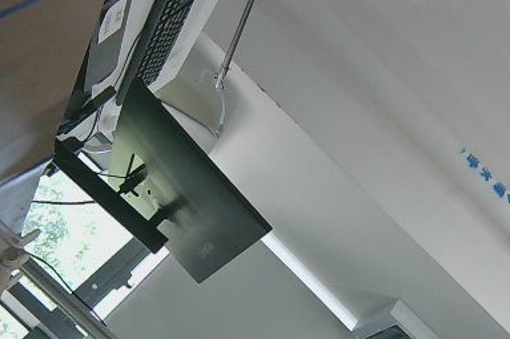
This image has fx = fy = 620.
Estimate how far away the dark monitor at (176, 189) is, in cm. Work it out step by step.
True size ≈ 30.9 cm
Endpoints: (118, 124), (235, 255)
Size in pixels = sqrt((235 - 118)^2 + (255 - 124)^2) = 176 px
Depth = focal length * true size / size in pixels = 620 * 30.9 / 176 = 108.9 cm
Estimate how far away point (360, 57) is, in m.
2.42
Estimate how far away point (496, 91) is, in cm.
255.5
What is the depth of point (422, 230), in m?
2.38
